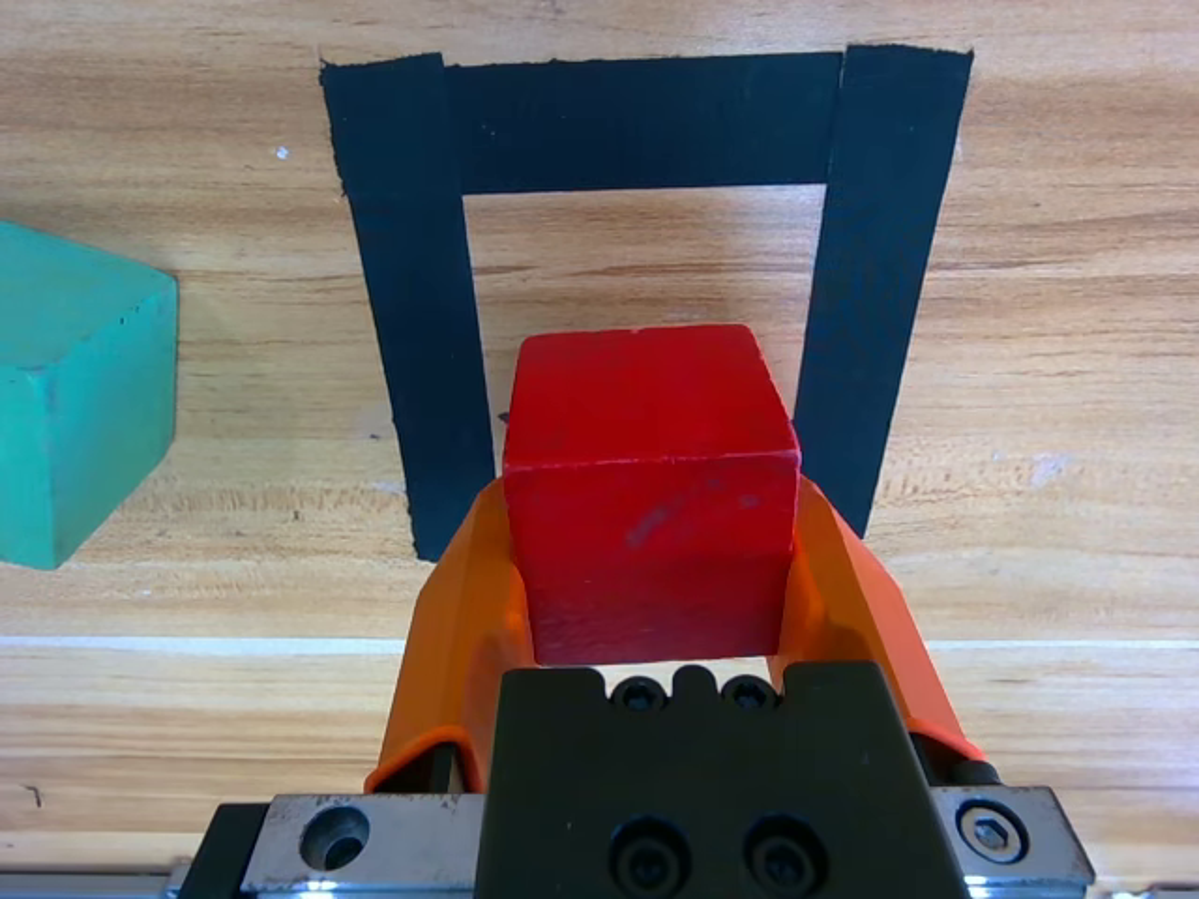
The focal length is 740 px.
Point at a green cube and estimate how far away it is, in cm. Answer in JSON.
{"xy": [75, 416], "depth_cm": 11.4}
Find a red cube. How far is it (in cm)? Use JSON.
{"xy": [647, 487], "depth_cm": 9.9}
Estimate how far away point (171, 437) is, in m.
0.15
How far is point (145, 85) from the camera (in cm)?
11.9
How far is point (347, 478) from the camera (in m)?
0.16
